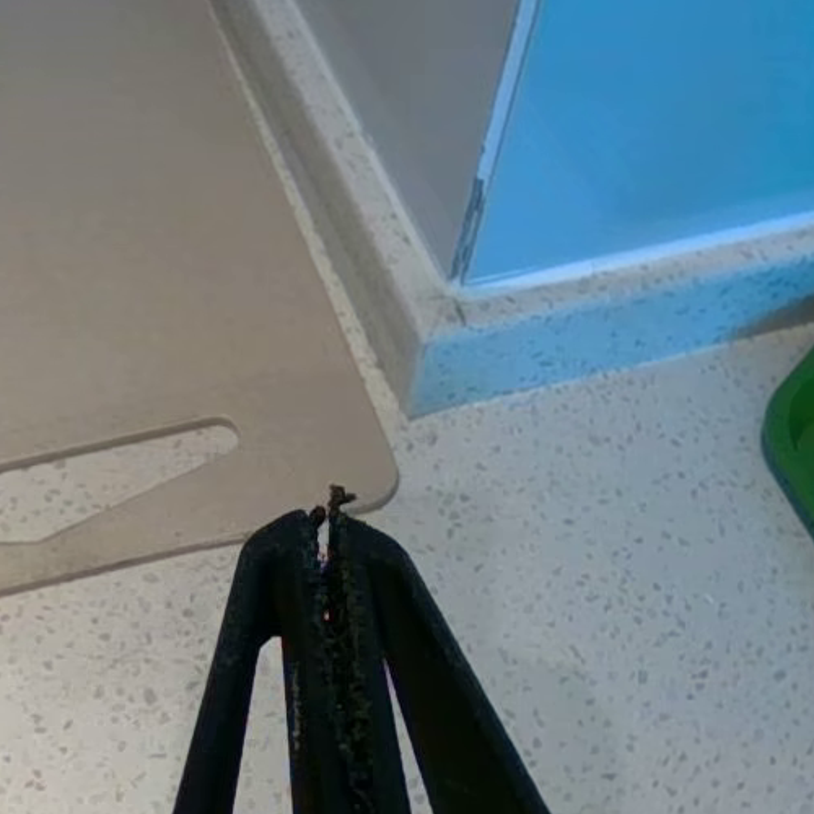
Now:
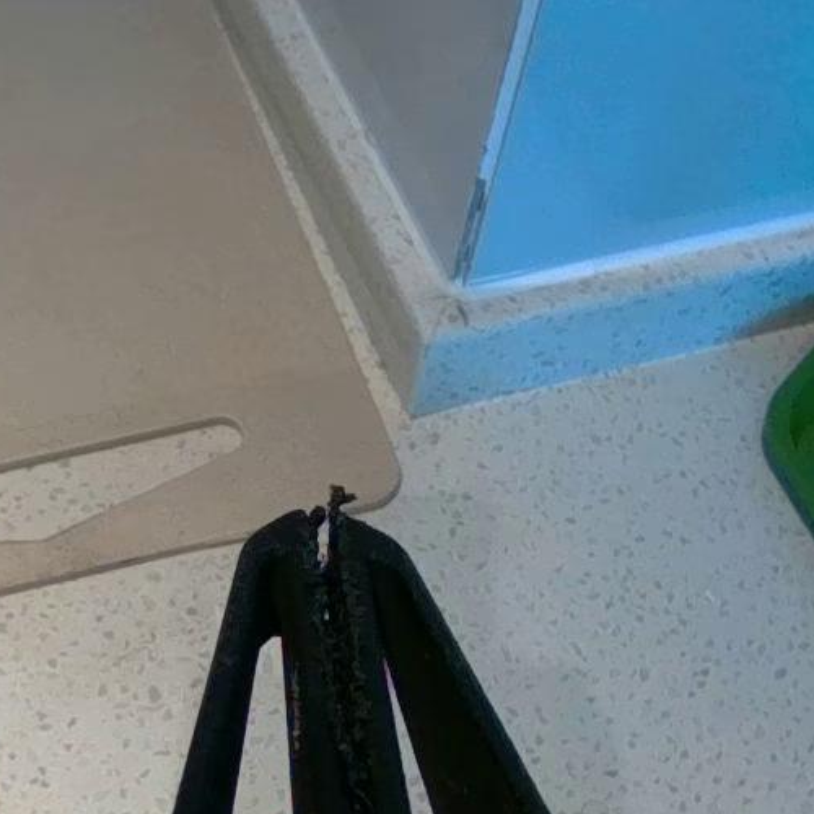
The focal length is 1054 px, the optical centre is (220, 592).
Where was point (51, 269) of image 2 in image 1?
[47, 268]
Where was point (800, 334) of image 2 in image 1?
[799, 335]
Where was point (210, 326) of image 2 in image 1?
[207, 326]
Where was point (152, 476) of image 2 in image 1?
[148, 477]
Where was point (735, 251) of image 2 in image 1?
[734, 251]
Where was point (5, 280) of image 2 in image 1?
[1, 280]
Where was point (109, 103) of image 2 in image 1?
[106, 101]
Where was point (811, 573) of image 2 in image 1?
[810, 575]
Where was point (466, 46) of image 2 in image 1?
[464, 45]
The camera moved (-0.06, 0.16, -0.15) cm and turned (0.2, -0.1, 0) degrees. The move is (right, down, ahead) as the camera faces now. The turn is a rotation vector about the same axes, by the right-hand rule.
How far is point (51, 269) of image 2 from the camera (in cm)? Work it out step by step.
Same point in image 1: (47, 268)
Lens distortion: small
Corrected for the turn = (47, 268) rotated by (-0.2, 0.1, 0) degrees = (49, 272)
Disparity in y = 272 − 269 = 3 px, too small to triangulate
Depth by eye ≈ 40.2 cm
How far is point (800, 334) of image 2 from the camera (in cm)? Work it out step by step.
Same point in image 1: (799, 335)
Lens distortion: small
Corrected for the turn = (799, 335) rotated by (-0.2, 0.1, 0) degrees = (801, 339)
Disparity in y = 339 − 334 = 5 px, too small to triangulate
Depth by eye ≈ 39.5 cm
